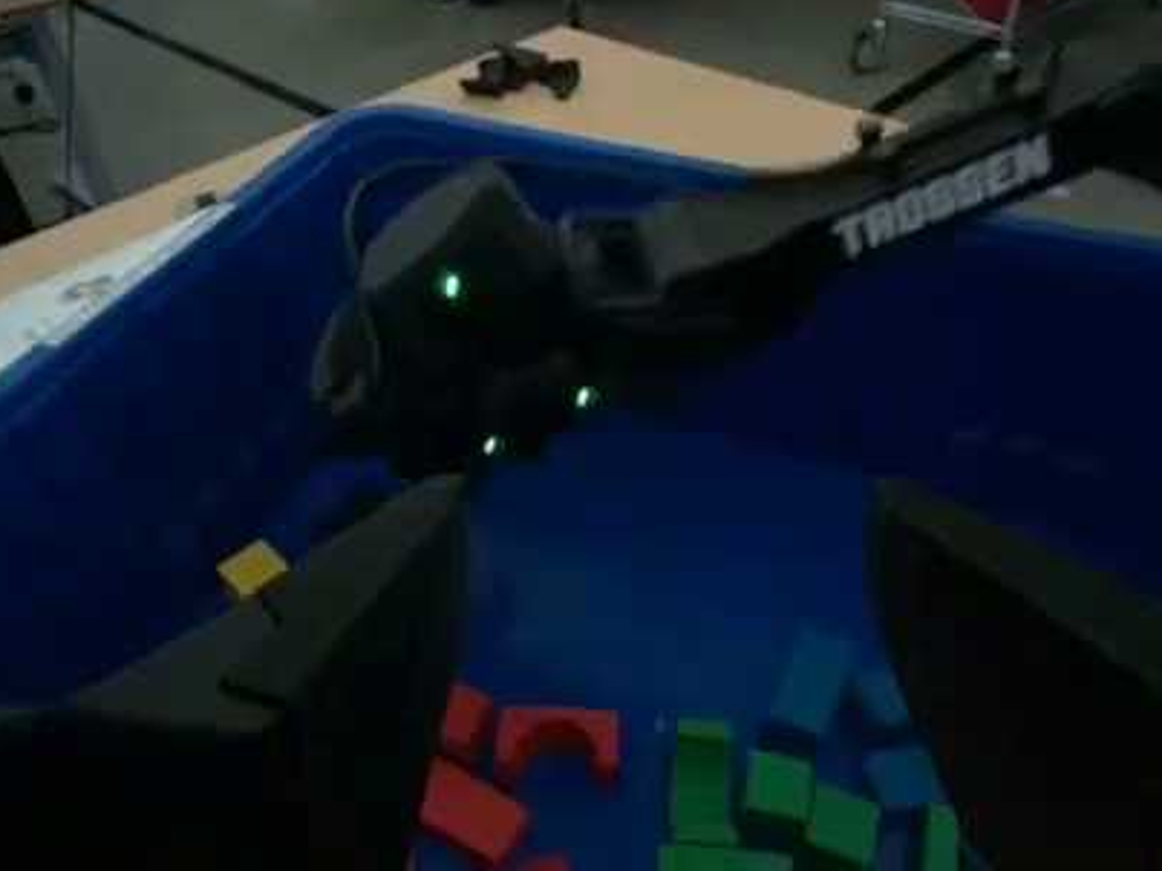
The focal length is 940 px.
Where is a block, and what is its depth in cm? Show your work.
Pixel: (543, 731)
Edges: (496, 745), (618, 749)
Span in pixels = √((618 - 496)² + (749 - 745)²) = 122 px
Physical span ≈ 6.0 cm
Distance from the camera = focal length · physical span / span in pixels = 940 · 6.0 / 122 = 46.2 cm
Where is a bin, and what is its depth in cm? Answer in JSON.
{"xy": [1114, 385], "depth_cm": 50.6}
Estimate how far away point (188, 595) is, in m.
0.52
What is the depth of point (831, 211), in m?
0.40
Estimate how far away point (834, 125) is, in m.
1.10
